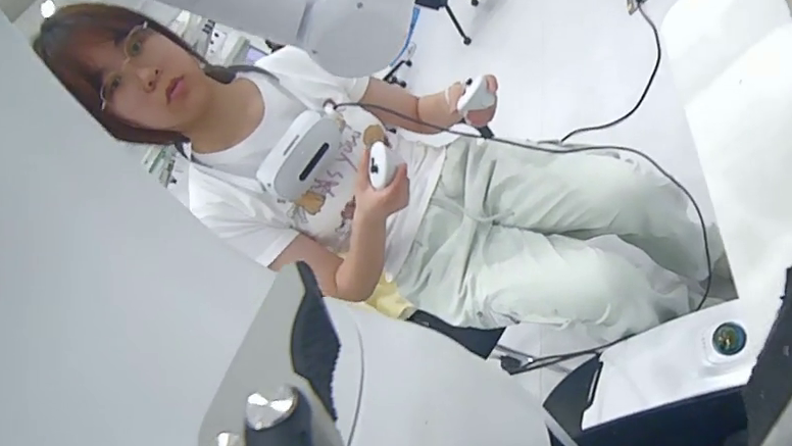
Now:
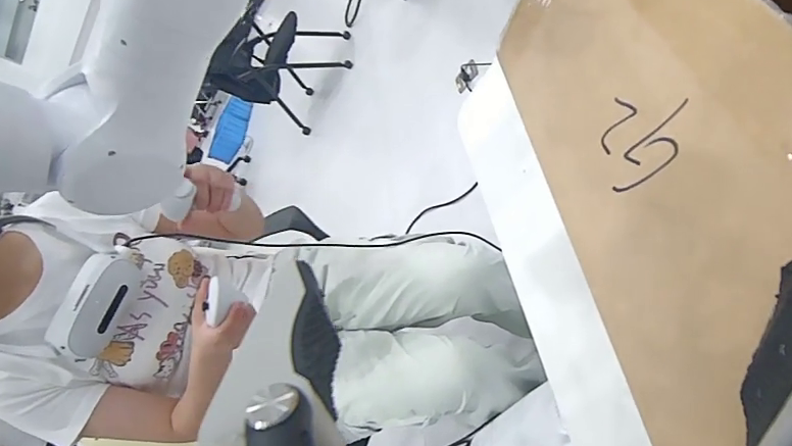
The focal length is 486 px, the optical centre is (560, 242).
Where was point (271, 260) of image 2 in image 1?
[445, 149]
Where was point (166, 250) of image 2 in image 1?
[364, 121]
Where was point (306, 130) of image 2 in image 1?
[467, 39]
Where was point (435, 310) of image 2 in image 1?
[590, 222]
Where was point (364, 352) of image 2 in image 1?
[519, 247]
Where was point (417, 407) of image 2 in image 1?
[561, 309]
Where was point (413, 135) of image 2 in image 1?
[573, 53]
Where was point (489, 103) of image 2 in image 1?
[705, 7]
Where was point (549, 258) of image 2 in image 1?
[760, 177]
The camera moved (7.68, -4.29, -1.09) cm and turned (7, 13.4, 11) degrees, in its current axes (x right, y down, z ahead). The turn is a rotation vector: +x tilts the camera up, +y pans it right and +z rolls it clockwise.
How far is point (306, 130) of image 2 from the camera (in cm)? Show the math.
In image 1: (467, 39)
Lens distortion: small
Without the rotation = (467, 39) rotated by (-7, -13.4, -11) degrees = (314, 125)
Parallax in x = 314 - 306 = 8 px, too small to triangulate
Depth ≈ 319.8 cm
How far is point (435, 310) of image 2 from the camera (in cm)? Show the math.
In image 1: (590, 222)
Lens distortion: small
Without the rotation = (590, 222) rotated by (-7, -13.4, -11) degrees = (477, 287)
Parallax in x = 477 - 435 = 42 px
Pixels from centre = 477 - 560 = -83 px
Depth = (focal length * move right - pixels from centre * move ahead) / parallax = (486 * 7.68 - (-83) * (-1.09)) / 42 = (3732.48 - 90.47) / 42 = 3642.01 / 42 = 86.7 cm
